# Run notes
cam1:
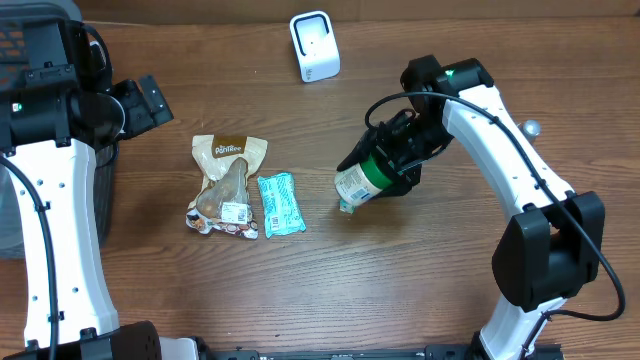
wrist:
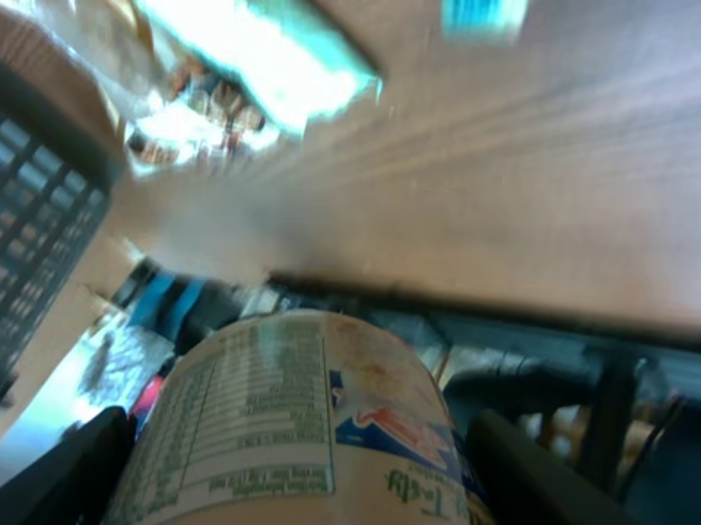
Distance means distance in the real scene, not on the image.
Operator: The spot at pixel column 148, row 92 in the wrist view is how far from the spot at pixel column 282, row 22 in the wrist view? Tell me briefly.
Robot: Looks like 109 mm.
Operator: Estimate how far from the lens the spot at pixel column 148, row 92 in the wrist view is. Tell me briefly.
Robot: Estimated at 275 mm.
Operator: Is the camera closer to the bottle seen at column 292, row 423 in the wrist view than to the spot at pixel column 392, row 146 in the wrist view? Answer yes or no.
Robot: Yes.
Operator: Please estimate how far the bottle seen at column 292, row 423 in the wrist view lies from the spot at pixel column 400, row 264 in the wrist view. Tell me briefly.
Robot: Estimated: 356 mm.
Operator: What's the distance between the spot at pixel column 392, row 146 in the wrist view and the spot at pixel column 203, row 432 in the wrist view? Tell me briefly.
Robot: About 247 mm, straight-line.
